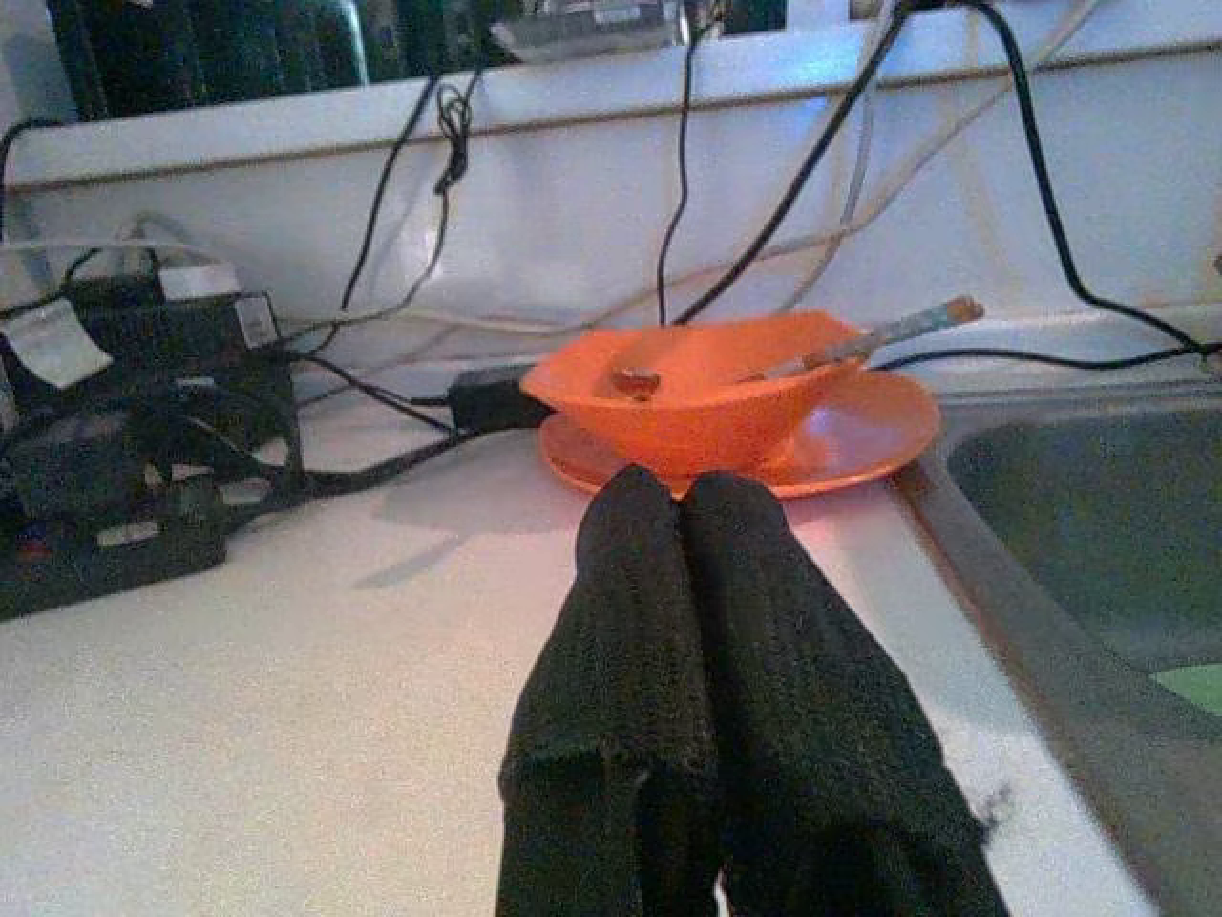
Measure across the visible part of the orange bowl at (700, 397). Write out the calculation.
Physical span ≈ 12.8 cm
Edges: (556, 410), (830, 386)
Apparent span = √((830 − 556)² + (410 − 386)²) = 275 px
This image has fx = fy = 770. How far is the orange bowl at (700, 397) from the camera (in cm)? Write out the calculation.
Distance = focal length × physical span / apparent span = 770 × 12.8 / 275 = 35.8 cm
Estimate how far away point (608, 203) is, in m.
0.55
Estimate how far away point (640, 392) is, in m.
0.47
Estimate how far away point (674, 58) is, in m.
0.50
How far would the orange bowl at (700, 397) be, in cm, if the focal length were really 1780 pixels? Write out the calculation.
Distance = focal length × physical span / apparent span = 1780 × 12.8 / 275 = 82.9 cm
